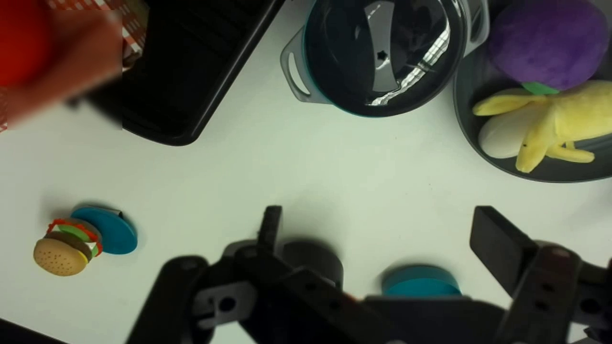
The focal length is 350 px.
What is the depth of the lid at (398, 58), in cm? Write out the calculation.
Real span ≈ 11.2 cm
Edge pixels: (305, 58), (461, 58)
Span in the image = 461 − 305 = 156 px
Depth = focal length × real span / span in the image = 350 × 11.2 / 156 = 25.1 cm
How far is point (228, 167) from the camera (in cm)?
44.1
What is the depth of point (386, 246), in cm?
50.2
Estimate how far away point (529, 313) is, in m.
0.08
